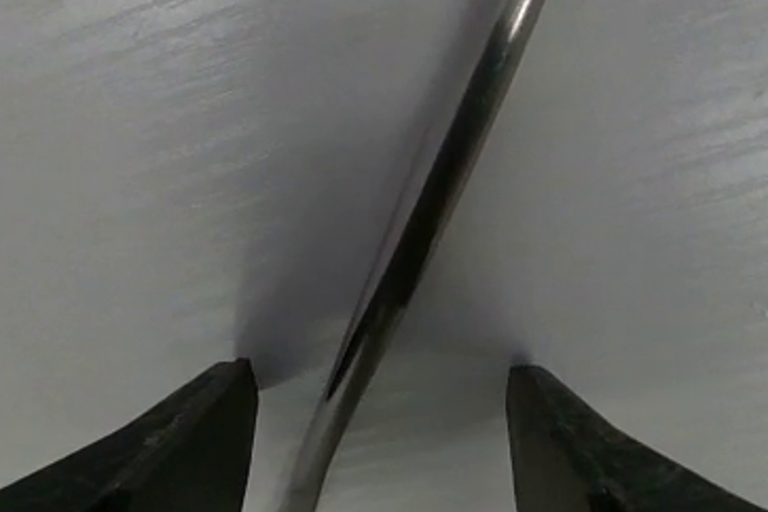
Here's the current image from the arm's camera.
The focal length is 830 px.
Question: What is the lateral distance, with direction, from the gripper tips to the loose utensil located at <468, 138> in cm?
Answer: Right: 1.5 cm.

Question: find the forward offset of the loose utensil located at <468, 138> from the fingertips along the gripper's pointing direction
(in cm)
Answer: Approximately 1.6 cm.

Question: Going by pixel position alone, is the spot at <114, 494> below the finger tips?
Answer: Yes.

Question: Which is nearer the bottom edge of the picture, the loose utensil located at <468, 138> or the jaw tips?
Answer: The jaw tips.

